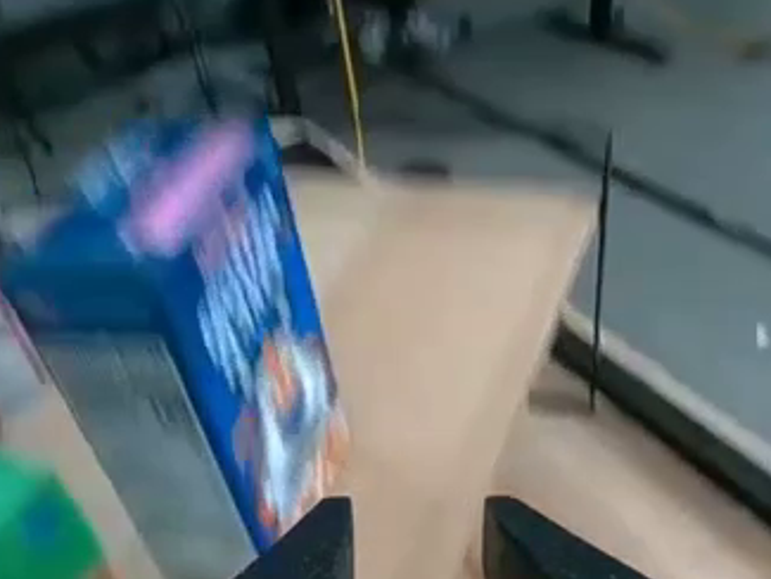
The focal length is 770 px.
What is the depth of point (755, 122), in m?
2.618
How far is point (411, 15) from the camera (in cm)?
340.2
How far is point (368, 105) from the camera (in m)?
3.246
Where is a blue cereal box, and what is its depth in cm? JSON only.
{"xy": [157, 288], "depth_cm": 16.0}
